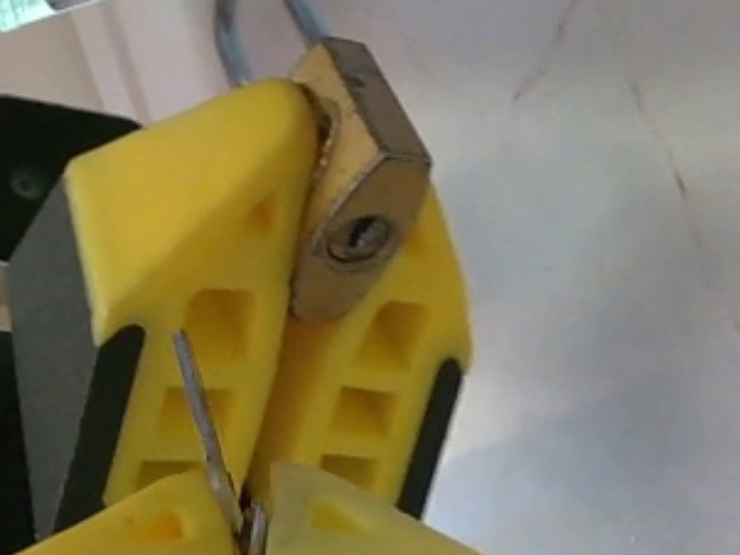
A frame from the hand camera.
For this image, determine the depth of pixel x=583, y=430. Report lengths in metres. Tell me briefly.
Its depth is about 0.223m.
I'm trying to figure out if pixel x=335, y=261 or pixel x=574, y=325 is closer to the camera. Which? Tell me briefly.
Pixel x=335, y=261, it seems.
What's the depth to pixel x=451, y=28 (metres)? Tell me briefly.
About 0.206m from the camera.
